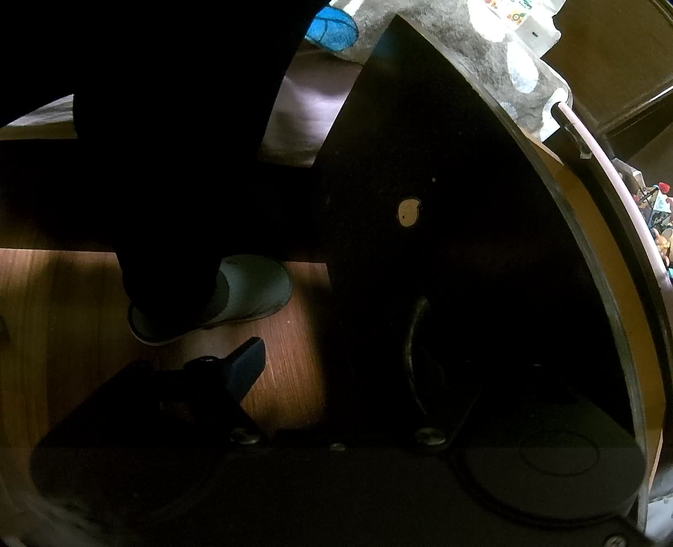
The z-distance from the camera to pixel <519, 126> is 38.4 cm.
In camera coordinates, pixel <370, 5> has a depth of 22.6 cm.
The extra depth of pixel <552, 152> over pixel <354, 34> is 5.8 cm.
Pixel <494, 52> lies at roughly 27.7 cm from the camera.
